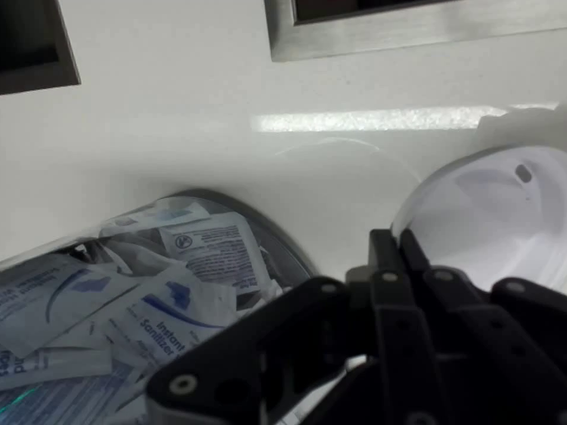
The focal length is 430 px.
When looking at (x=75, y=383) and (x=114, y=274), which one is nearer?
(x=75, y=383)

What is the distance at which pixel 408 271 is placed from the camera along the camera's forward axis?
0.14 metres

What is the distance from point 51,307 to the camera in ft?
0.62

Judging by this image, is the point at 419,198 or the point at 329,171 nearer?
the point at 419,198

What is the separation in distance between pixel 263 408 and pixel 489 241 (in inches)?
5.07

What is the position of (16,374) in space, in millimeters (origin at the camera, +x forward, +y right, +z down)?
(165, -97, 59)

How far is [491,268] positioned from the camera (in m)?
0.18

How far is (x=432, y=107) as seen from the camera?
0.20 m

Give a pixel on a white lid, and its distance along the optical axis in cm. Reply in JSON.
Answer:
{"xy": [512, 222], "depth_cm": 17.4}

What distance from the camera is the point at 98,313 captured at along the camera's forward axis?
19.3 cm

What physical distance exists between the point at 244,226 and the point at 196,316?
0.242 ft

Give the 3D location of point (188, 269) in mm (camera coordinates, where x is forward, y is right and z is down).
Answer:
(237, -51, 31)

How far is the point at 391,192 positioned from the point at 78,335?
0.16 meters

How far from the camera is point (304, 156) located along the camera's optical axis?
9.78 inches

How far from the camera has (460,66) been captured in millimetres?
186

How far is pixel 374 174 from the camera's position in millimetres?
226

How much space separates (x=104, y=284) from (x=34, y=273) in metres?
0.03

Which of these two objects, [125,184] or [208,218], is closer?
[208,218]
